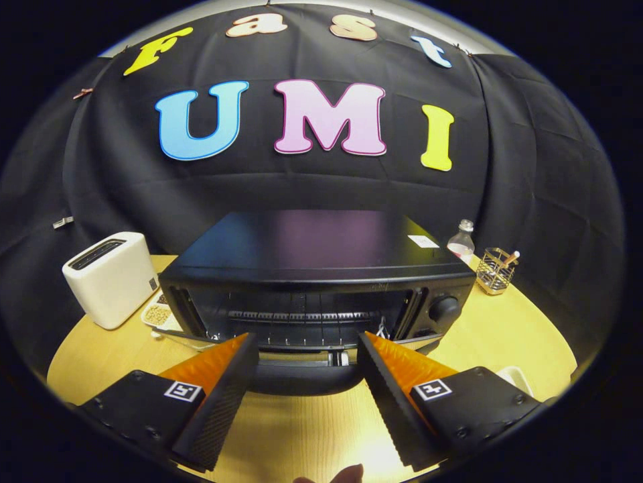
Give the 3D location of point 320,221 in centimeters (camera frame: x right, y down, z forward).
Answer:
(-0.1, -3.3, 31.8)

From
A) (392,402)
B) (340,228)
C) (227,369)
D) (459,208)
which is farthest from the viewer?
(459,208)

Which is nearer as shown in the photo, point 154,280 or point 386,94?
point 154,280

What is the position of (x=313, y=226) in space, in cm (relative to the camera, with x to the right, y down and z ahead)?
(-1.1, -2.4, 29.8)

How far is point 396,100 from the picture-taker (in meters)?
0.574

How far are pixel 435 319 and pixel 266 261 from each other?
0.616 ft

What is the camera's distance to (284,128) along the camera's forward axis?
59.4 centimetres

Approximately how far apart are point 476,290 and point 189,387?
0.583 meters

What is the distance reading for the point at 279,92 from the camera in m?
0.529

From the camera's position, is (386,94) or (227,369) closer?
(227,369)

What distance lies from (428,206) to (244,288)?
80.5 cm

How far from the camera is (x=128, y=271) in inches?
12.20

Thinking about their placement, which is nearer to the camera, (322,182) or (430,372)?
(430,372)

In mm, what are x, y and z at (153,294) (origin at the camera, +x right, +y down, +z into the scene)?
(-392, 139, 392)

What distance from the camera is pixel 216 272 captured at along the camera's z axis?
7.11 inches

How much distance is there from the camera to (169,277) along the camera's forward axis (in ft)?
0.560

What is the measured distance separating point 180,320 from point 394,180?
0.755 metres

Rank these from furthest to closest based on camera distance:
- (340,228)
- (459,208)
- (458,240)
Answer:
(459,208), (458,240), (340,228)

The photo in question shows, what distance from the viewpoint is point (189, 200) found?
63.5 cm

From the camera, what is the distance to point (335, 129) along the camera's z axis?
2.017 ft

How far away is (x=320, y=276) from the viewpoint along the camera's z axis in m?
0.181

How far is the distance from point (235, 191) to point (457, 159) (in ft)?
2.793

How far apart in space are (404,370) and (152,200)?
33.17 inches
